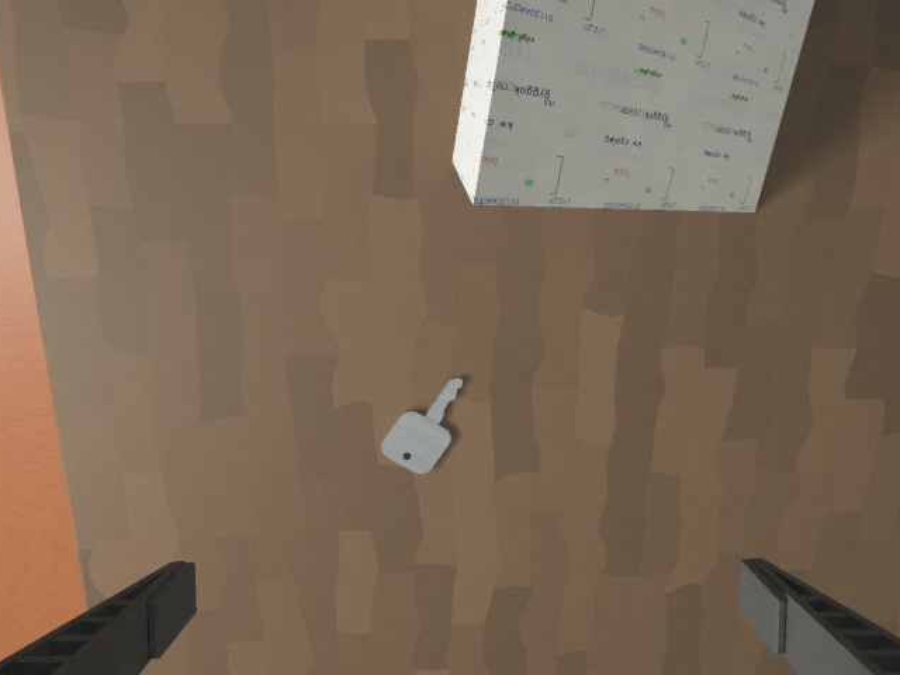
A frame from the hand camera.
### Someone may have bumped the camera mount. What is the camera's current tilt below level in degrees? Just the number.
71

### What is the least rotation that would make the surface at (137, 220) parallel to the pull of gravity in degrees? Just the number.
90

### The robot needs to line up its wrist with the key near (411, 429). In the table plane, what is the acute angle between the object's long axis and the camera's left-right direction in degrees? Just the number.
57

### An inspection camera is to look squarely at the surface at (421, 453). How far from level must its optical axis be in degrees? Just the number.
90

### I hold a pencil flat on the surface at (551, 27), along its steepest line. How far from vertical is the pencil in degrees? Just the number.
49

